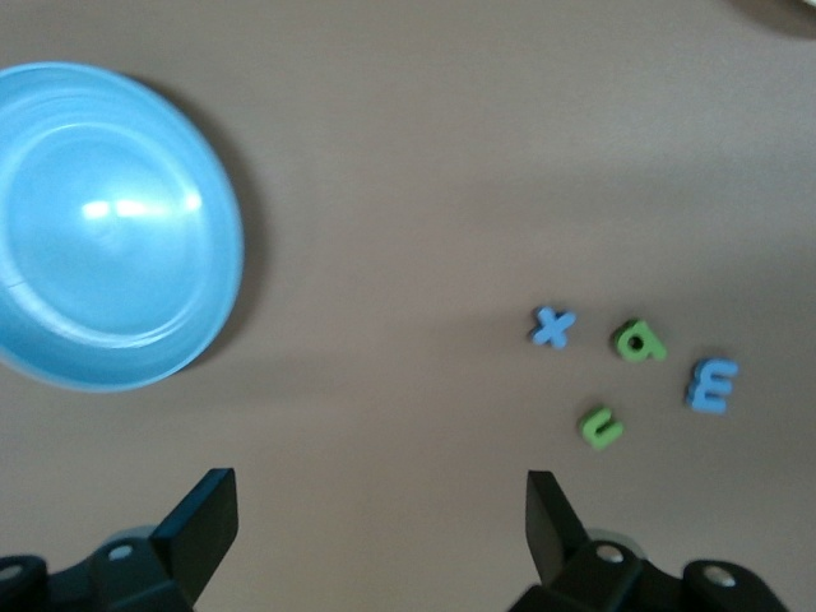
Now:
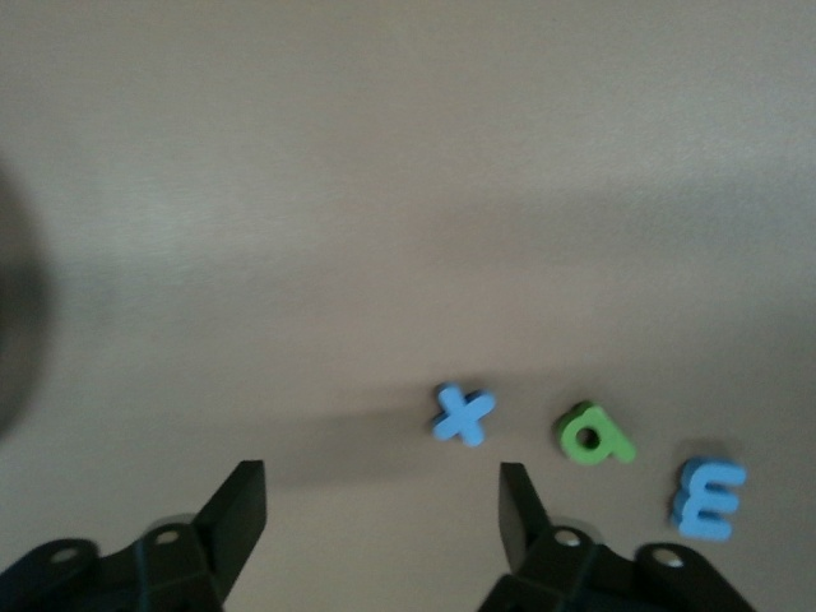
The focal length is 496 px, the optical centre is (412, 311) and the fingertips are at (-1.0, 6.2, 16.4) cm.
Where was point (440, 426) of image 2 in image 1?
[537, 335]
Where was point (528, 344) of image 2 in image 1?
[598, 279]
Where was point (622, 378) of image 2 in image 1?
[659, 302]
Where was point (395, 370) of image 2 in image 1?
[508, 296]
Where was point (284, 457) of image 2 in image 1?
[428, 356]
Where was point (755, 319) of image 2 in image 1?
[746, 261]
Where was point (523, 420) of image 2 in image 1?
[593, 330]
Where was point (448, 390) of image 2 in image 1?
[544, 310]
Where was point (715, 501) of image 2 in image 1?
[717, 386]
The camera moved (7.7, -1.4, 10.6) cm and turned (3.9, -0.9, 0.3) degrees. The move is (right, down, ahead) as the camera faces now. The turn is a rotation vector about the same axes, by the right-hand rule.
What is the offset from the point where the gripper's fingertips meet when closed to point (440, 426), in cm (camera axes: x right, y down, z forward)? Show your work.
Match in image 1: (537, 335)
Lens distortion: small
Corrected for the turn = (537, 335) rotated by (-3.9, 0.9, -0.3) degrees = (546, 368)
Disparity in x = 546 - 440 = 106 px
Pixels from centre = 546 - 412 = 134 px
Depth = (focal length * move right - pixels from centre * move ahead) / disparity = (496 * 7.7 - 134 * 10.6) / 106 = (3819.2 - 1420.4) / 106 = 2398.8 / 106 = 22.6 cm
Right of the camera = (x - centre x) * depth / focal length = (440 - 412) * 22.6 / 496 = 1.3 cm
Down from the camera = (y - centre y) * depth / focal length = (426 - 311) * 22.6 / 496 = 5.2 cm
From the fingertips = (right, down, depth) - fingertips = (1.3, 5.2, 22.6) - (-1.0, 6.2, 16.4) = (2.3, -1.0, 6.2) cm
Between the fingers? no
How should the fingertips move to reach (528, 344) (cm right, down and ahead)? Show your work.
Match in image 1: (598, 279)
Lens distortion: small
Corrected for the turn = (598, 279) rotated by (-3.9, 0.9, -0.3) degrees = (606, 312)
Disparity in x = 606 - 528 = 78 px
Pixels from centre = 606 - 412 = 194 px
Depth = (focal length * move right - pixels from centre * move ahead) / disparity = (496 * 7.7 - 194 * 10.6) / 78 = (3819.2 - 2056.4) / 78 = 1762.8 / 78 = 22.6 cm
Right of the camera = (x - centre x) * depth / focal length = (528 - 412) * 22.6 / 496 = 5.3 cm
Down from the camera = (y - centre y) * depth / focal length = (344 - 311) * 22.6 / 496 = 1.5 cm
From the fingertips = (right, down, depth) - fingertips = (5.3, 1.5, 22.6) - (-1.0, 6.2, 16.4) = (6.3, -4.7, 6.2) cm
Between the fingers? no
